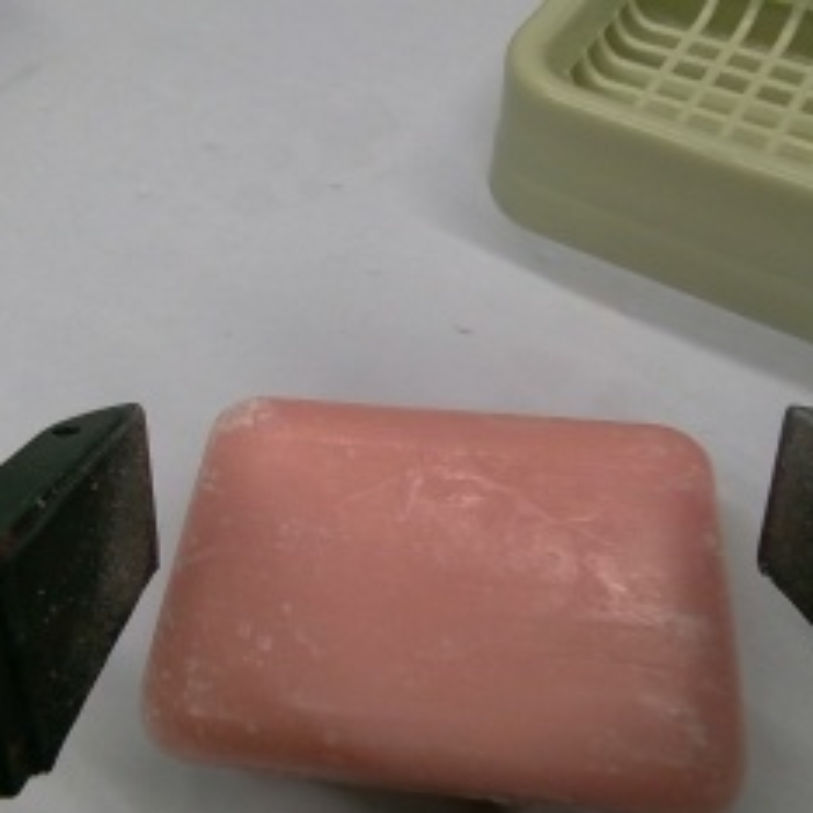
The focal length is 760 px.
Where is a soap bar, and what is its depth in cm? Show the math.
Pixel: (442, 630)
Endpoints: (176, 568), (732, 630)
Apparent size = sqrt((732 - 176)**2 + (630 - 568)**2) = 559 px
Actual size ~ 6.8 cm
Distance = focal length * actual size / apparent size = 760 * 6.8 / 559 = 9.2 cm
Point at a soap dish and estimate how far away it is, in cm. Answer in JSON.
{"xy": [804, 112], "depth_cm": 16.3}
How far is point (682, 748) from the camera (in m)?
0.088
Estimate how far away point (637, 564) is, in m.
0.100
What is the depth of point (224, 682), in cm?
9.5
